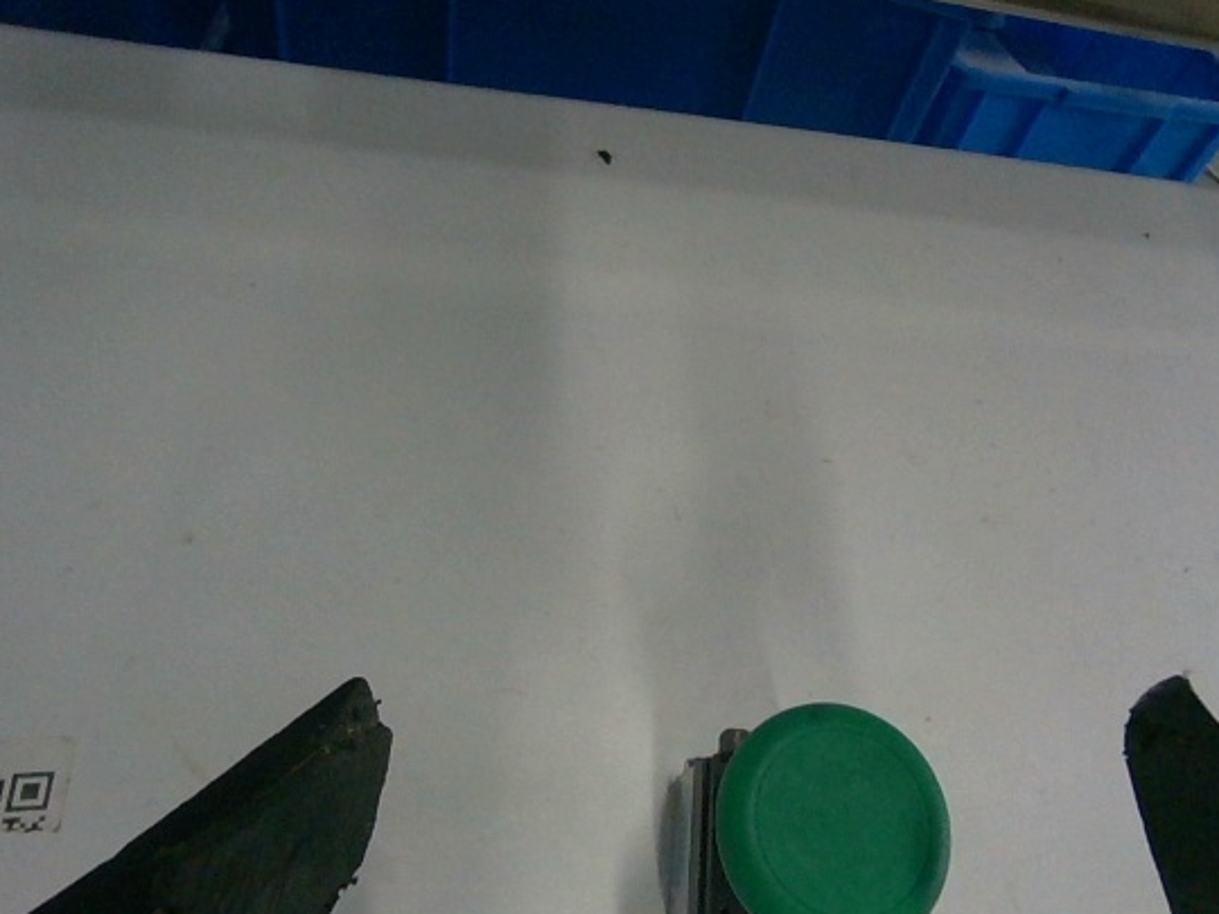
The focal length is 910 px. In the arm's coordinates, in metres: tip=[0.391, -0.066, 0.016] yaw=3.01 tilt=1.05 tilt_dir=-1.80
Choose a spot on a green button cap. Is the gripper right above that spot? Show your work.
Green button cap: pixel (843, 827)
Going straight down, the gripper lands at: (630, 868)
Error right in the picture ≈ 0.024 m
Error up in the picture ≈ -0.003 m
Picture right, in the arm's axes = (cos(yaw), sin(yaw)) = (cos(3.01), sin(3.01)) = (-0.991, 0.131)
Picture up, in the arm's axes = (-sin(yaw), cos(yaw)) = (-0.131, -0.991)
Move = error right × picture right + error up × picture up = 0.024 × (-0.991, 0.131) + (-0.003) × (-0.131, -0.991) = (-0.023, 0.006) m
New position = tip + move = (0.391, -0.066) + (-0.023, 0.006) = (0.368, -0.060) m
Distance to move = √((-0.023)² + 0.006²) = 0.024 m
Lined up (within 0.02 m)? 0.024 ≥ 0.02, so no
